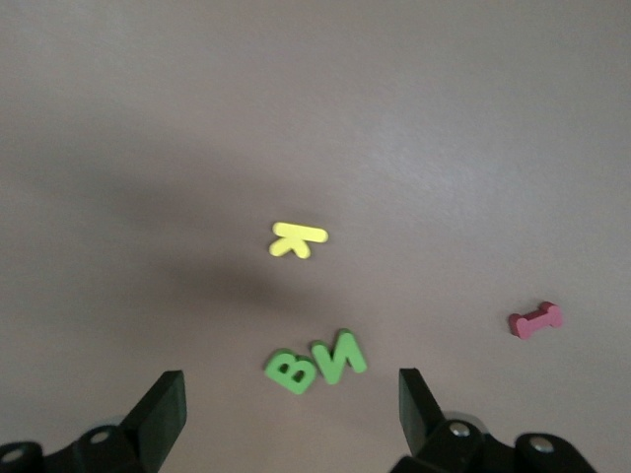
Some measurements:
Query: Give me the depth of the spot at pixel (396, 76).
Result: 23.5 cm
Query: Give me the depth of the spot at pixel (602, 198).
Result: 25.4 cm
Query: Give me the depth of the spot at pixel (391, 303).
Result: 26.2 cm
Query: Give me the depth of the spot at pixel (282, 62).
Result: 23.1 cm
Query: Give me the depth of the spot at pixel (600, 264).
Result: 26.3 cm
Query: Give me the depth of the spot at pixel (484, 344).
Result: 27.0 cm
